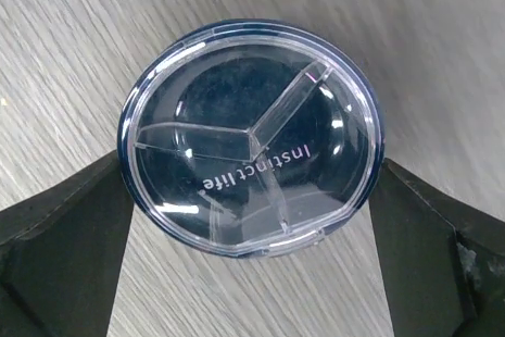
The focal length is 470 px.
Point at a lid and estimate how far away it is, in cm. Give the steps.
Pixel: (251, 134)
Edge pixels: (163, 229), (339, 52)
Apparent span = √((339 - 163)² + (229 - 52)²) = 250 px
Physical span ≈ 7.1 cm
Depth = focal length · physical span / apparent span = 470 · 7.1 / 250 = 13.3 cm
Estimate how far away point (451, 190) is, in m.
0.171
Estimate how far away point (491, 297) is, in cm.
6.7
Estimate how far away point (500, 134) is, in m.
0.162
